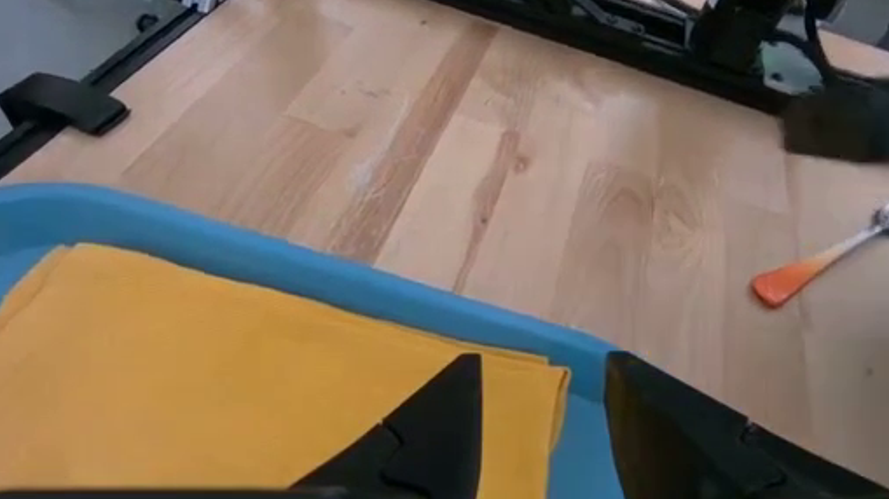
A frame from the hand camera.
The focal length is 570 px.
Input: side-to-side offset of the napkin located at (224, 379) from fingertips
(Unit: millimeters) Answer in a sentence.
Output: Centering the tool tip on the napkin located at (224, 379) calls for a sideways translation of 115 millimeters left.
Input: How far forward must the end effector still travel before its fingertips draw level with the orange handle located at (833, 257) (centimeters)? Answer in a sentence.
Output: Moving straight along its axis, the tool tip reaches the level of the orange handle located at (833, 257) after 23.8 centimeters.
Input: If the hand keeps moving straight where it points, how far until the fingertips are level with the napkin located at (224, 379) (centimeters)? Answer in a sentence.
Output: Projected onto the approach axis, the distance from the fingertips to the napkin located at (224, 379) comes to 9.8 centimeters.
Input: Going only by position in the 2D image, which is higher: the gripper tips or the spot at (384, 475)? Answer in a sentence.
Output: The gripper tips are higher in the 2D image.
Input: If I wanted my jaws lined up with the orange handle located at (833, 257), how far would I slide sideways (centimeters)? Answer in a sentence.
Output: The off-center distance of the orange handle located at (833, 257) from the gripper centerline is 20.6 centimeters right.
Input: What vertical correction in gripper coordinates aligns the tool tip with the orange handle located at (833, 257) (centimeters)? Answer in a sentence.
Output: In gripper coordinates, the vertical correction needed to align with the orange handle located at (833, 257) is 5.7 centimeters down.
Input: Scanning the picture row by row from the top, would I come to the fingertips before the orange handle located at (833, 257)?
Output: No.
